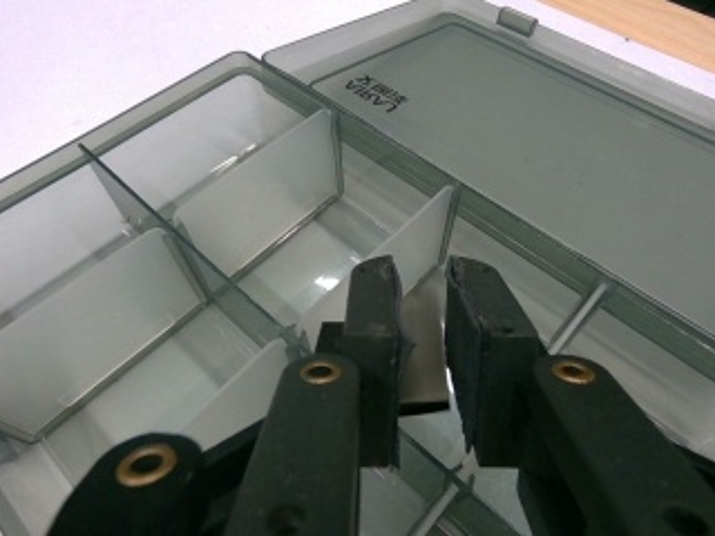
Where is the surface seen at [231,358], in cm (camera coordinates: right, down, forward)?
(-3.9, 2.8, 15.3)

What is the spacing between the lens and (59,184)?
15.3 centimetres

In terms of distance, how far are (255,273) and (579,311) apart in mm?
106

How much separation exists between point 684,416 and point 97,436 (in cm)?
16.9

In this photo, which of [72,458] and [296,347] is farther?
[72,458]

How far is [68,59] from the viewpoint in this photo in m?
0.242

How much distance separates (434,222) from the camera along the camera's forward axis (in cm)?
13.9

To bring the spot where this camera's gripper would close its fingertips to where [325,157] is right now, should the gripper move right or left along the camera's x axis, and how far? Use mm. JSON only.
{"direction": "left", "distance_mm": 25}

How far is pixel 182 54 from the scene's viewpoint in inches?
9.57

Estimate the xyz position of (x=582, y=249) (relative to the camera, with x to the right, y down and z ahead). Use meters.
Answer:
(0.081, -0.007, 0.171)

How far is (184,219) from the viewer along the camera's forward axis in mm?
135

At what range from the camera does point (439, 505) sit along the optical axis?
9.4 centimetres

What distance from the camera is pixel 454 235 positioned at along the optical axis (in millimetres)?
157

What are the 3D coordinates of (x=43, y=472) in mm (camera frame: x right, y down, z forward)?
(-86, 56, 137)

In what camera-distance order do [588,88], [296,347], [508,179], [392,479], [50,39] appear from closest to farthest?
[296,347] < [392,479] < [508,179] < [588,88] < [50,39]

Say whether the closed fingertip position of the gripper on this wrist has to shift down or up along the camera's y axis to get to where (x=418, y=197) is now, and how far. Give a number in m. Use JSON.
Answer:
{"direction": "up", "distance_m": 0.033}

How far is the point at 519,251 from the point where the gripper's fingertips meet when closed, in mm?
42

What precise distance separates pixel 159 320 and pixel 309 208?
0.063 m

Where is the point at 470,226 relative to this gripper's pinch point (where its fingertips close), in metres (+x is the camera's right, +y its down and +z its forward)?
(0.022, -0.019, 0.039)

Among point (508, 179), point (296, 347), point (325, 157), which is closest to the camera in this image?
point (296, 347)

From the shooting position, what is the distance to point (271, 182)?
15.3 cm

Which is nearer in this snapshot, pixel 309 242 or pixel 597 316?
pixel 597 316

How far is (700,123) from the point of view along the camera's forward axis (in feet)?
0.668

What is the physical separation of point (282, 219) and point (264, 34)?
133 millimetres

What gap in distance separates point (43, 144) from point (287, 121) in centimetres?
10.9

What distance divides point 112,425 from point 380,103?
0.523 ft

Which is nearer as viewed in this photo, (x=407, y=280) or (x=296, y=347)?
(x=296, y=347)
